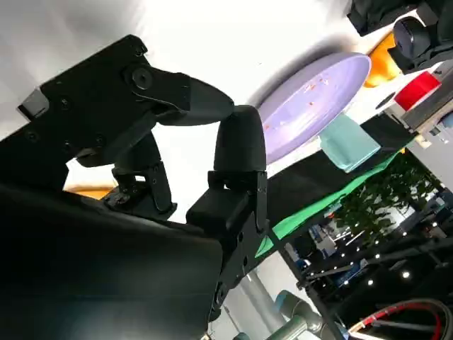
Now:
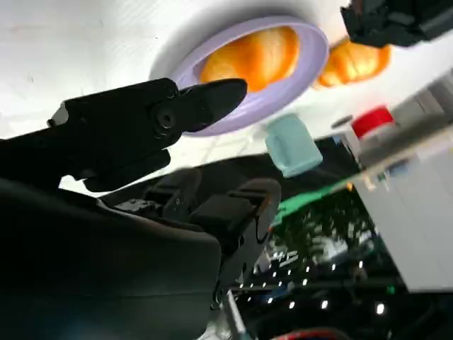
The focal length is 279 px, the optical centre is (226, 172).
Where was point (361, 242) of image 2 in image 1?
[428, 202]
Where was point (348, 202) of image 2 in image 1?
[403, 165]
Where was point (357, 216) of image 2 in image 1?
[417, 177]
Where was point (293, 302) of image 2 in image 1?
[371, 280]
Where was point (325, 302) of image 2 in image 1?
[406, 272]
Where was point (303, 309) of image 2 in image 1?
[383, 285]
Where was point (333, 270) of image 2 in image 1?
[404, 237]
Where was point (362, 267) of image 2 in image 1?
[436, 227]
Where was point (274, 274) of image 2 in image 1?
[342, 255]
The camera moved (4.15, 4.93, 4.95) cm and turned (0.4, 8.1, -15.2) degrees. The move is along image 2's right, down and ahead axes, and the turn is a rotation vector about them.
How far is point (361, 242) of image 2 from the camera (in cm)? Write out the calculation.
Same point in image 1: (428, 202)
Lens distortion: small
Corrected for the turn = (428, 202) rotated by (-0.4, -8.1, 15.2) degrees = (360, 244)
Disparity in y = 244 − 242 = 2 px, too small to triangulate
Estimated depth ≈ 393.3 cm
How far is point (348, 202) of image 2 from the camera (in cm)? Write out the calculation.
Same point in image 1: (403, 165)
Lens distortion: small
Corrected for the turn = (403, 165) rotated by (-0.4, -8.1, 15.2) degrees = (348, 206)
Disparity in y = 206 − 202 = 4 px, too small to triangulate
Estimated depth ≈ 377.8 cm
